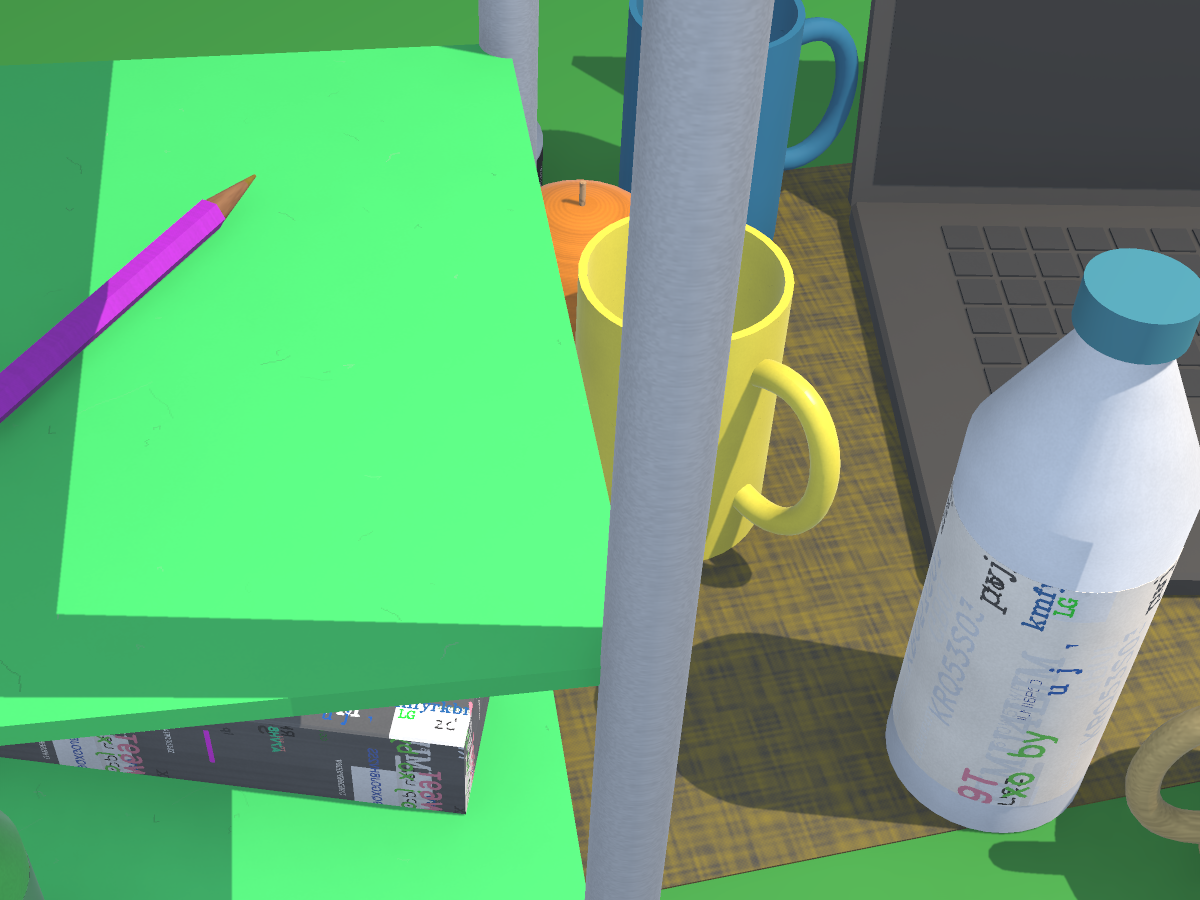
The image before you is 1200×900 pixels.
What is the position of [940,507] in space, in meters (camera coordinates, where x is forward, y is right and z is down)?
(0.604, 0.126, 0.021)

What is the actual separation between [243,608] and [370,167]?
165 mm

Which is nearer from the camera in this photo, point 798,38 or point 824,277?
point 798,38

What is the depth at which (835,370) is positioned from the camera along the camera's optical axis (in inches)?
26.55

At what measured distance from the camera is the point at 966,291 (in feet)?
2.278

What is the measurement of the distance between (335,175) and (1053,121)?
0.383 m

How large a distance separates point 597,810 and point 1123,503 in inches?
6.23

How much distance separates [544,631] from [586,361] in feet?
0.702

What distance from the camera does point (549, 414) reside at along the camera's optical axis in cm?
39.8

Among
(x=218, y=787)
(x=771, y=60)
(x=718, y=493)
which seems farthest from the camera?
(x=771, y=60)

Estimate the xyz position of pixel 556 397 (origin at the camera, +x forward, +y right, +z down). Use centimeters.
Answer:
(40.2, -1.1, -1.3)

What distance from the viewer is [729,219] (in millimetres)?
255

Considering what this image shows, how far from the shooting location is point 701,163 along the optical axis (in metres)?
0.245

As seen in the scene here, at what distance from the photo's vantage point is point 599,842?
15.04 inches

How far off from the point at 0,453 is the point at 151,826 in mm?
166

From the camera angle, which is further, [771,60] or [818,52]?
[818,52]

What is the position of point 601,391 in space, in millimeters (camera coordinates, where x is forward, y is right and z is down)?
(551, 1, -20)

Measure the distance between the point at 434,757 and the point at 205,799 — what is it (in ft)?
0.256

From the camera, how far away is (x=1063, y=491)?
42.2cm

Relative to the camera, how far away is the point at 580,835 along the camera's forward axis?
0.512m

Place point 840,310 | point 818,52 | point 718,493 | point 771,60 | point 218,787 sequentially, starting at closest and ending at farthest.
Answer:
point 218,787 → point 718,493 → point 771,60 → point 840,310 → point 818,52

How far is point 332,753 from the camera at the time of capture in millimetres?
493
